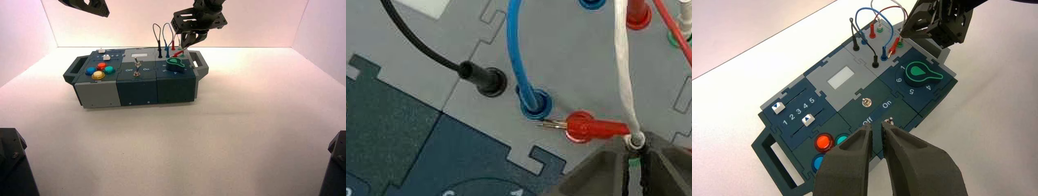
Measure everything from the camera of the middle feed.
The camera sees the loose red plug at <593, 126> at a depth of 17.2 centimeters.
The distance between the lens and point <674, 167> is 10.3 centimeters.
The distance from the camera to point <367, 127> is 21.1 centimeters.
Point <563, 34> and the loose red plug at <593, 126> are 4.7 centimeters apart.
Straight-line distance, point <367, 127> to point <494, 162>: 6.3 centimeters.
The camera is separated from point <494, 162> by 19.2 centimeters.
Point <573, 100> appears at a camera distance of 18.7 centimeters.
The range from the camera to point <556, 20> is 19.5 centimeters.
